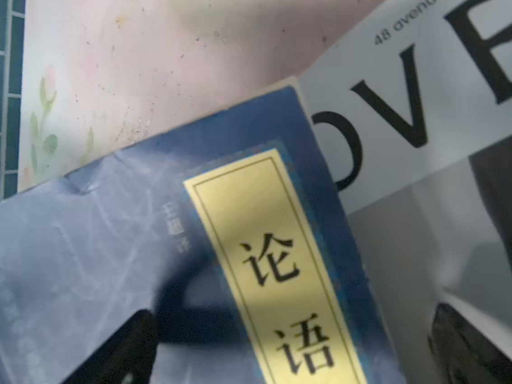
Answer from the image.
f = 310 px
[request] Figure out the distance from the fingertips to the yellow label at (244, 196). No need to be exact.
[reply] Roughly 0.04 metres.
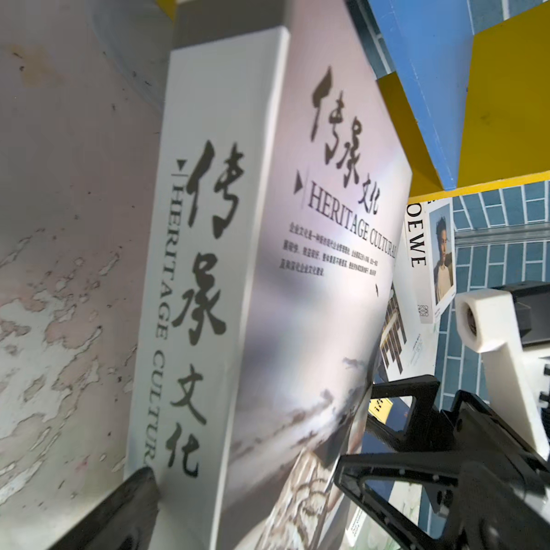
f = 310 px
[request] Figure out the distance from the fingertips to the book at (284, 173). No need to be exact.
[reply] Roughly 0.08 metres.
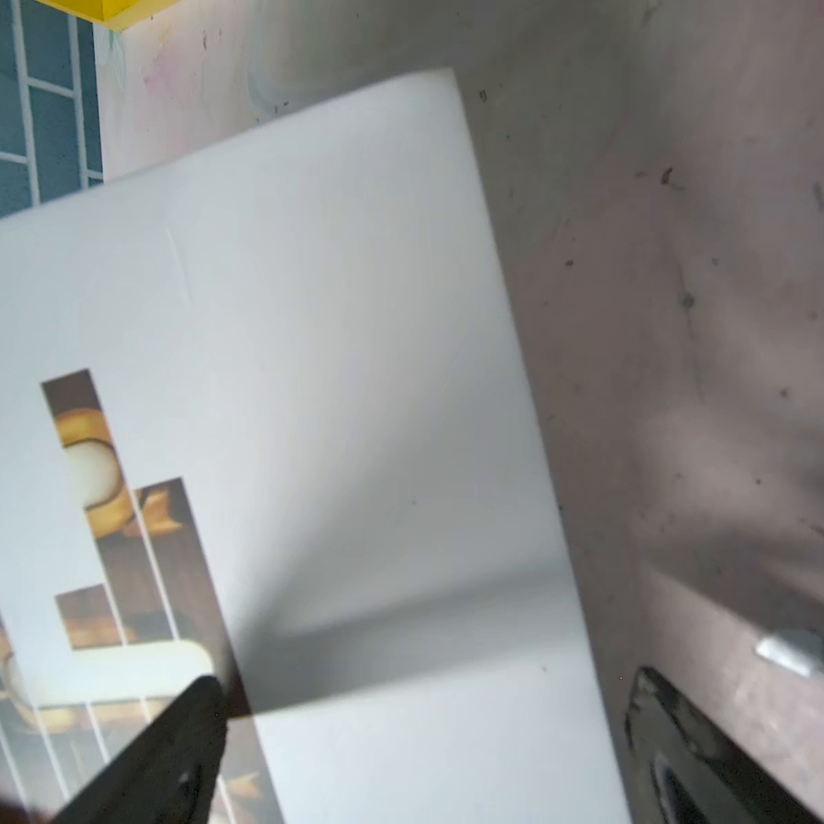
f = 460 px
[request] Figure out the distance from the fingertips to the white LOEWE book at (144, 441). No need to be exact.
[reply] Roughly 0.07 metres.
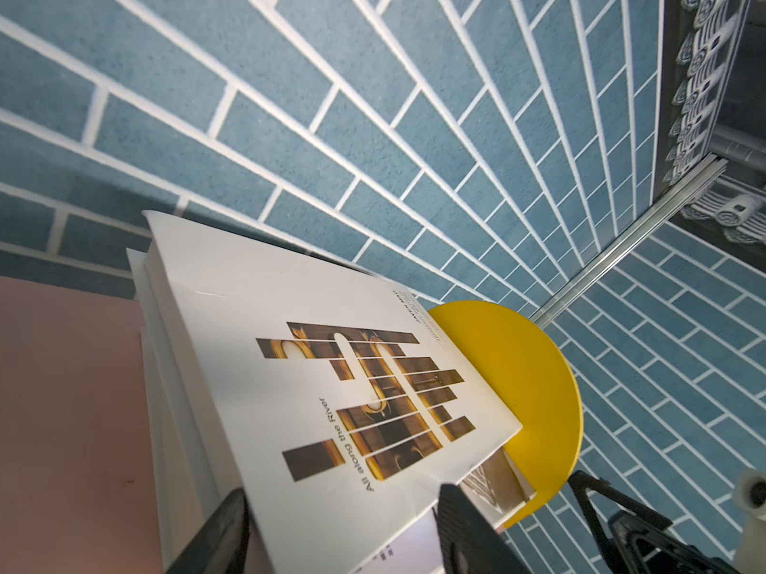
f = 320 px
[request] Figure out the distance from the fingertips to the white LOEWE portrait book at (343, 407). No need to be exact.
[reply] Roughly 0.06 metres.
